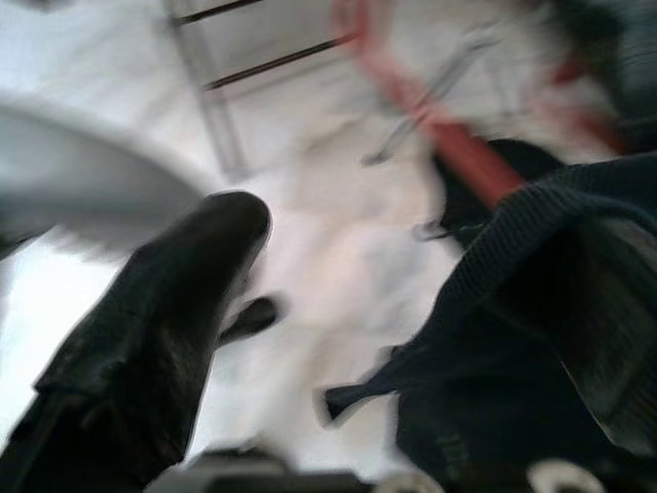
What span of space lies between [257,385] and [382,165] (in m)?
0.55

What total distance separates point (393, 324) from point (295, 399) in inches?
9.26

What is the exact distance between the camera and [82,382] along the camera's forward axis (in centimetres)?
6.0

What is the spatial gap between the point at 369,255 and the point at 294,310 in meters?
0.20

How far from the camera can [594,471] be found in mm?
59

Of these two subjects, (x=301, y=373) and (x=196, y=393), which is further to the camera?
(x=301, y=373)

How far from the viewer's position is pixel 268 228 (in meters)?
0.10

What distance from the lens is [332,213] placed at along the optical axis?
3.031ft

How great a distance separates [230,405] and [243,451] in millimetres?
769

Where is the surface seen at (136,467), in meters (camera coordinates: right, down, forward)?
(-0.031, 0.036, 0.066)

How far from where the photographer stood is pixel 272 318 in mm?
815

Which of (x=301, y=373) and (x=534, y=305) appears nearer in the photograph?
(x=534, y=305)

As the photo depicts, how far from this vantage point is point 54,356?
66mm

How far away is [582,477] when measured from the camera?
0.177 feet

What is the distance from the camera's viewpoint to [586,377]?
71 millimetres

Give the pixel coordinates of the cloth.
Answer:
[554,309]

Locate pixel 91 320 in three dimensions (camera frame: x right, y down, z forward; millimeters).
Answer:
(-38, 13, 67)

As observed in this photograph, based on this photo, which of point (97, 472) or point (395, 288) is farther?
point (395, 288)
